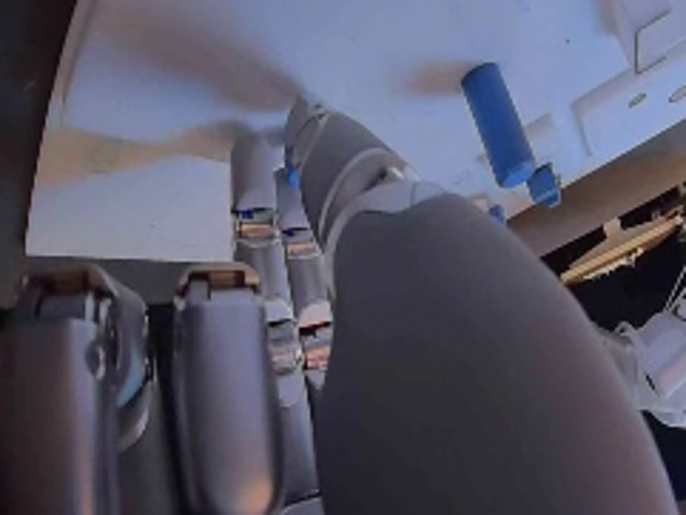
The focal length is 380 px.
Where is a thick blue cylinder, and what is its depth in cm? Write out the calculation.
Position in the image: (508, 149)
Endpoints: (478, 67), (519, 182)
Size in the image = sqrt((519 - 478)^2 + (182 - 67)^2) = 122 px
Physical size: about 4.2 cm
Distance = focal length * physical size / size in the image = 380 * 4.2 / 122 = 13.1 cm
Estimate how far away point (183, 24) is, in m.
0.092
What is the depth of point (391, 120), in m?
0.170
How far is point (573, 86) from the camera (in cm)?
19.1
